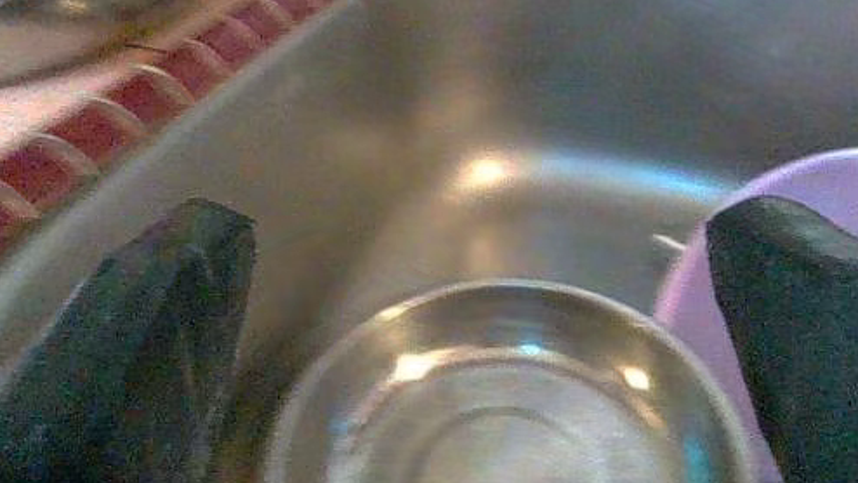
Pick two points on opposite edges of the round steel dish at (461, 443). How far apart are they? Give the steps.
Real size: about 16.1 cm
Edge pixels: (268, 443), (742, 443)
Size in the image = 742 - 268 = 474 px
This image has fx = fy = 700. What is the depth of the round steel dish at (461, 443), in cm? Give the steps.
Distance = focal length * real size / size in the image = 700 * 16.1 / 474 = 23.8 cm
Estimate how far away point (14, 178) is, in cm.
17.4
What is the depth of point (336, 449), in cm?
26.3
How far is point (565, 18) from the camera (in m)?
0.330
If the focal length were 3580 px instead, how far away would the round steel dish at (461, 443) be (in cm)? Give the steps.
Distance = focal length * real size / size in the image = 3580 * 16.1 / 474 = 121.6 cm
